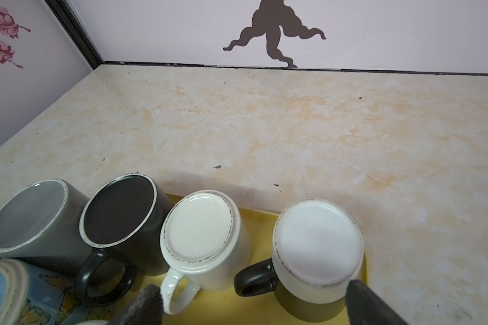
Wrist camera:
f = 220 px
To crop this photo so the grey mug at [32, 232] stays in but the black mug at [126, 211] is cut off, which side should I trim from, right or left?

right

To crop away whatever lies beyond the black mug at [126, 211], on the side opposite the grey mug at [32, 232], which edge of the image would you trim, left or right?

right

